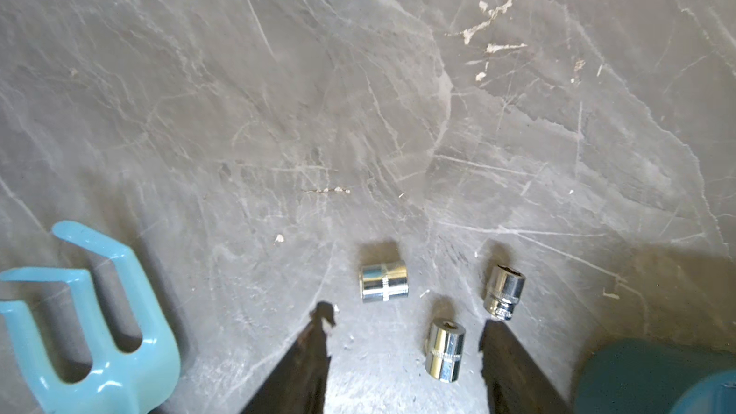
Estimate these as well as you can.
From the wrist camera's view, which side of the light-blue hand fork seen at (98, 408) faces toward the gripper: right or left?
right
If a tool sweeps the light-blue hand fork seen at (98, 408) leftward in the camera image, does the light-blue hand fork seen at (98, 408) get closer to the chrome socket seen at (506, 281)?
no
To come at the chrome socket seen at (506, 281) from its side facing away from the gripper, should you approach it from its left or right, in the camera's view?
right
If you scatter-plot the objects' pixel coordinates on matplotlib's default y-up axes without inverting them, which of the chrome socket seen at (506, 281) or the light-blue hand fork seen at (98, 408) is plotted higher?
the light-blue hand fork
